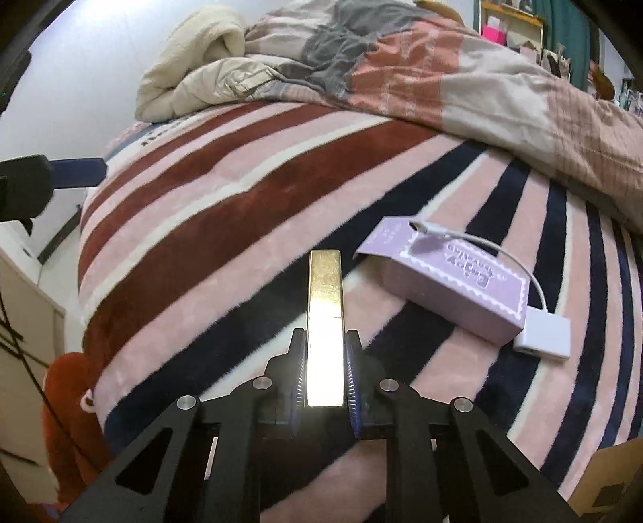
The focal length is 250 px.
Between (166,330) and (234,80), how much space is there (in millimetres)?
505

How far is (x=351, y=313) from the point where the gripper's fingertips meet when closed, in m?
0.023

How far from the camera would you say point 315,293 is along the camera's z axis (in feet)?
0.431

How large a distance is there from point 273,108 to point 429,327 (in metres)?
0.412

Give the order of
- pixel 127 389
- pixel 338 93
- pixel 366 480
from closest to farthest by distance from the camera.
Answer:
pixel 366 480 < pixel 127 389 < pixel 338 93

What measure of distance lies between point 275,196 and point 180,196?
0.111 metres

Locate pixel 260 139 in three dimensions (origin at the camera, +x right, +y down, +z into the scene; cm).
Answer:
(-7.6, -17.0, 27.4)

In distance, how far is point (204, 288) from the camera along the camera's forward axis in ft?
0.494

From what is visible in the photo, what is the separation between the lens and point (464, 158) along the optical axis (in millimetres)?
232

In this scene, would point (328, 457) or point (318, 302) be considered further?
point (318, 302)

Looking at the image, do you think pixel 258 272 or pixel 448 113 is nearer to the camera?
pixel 258 272

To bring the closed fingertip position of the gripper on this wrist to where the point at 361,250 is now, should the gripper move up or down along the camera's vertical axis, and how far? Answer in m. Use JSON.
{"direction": "up", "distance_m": 0.051}

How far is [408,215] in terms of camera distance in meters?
0.176

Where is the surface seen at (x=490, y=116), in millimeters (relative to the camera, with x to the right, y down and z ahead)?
(221, -203, 214)

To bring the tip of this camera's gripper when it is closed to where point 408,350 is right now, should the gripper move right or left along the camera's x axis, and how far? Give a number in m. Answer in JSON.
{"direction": "right", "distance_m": 0.045}

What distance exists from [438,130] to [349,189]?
20.7cm

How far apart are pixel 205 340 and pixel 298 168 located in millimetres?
175

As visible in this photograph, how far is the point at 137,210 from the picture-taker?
0.710 feet

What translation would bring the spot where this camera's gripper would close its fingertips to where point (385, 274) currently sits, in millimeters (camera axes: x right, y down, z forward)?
(36, -36, 8)

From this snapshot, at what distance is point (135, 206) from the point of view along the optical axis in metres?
0.222

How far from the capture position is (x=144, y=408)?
0.104m

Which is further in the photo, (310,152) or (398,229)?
(310,152)

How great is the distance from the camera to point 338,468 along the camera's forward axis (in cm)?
9.0

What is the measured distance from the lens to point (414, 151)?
0.783 ft

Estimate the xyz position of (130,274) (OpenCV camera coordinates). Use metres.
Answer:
(-0.160, 0.000, 0.164)

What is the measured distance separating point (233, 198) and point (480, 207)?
0.722 ft

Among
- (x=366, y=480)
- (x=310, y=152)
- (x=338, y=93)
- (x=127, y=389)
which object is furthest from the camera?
(x=338, y=93)
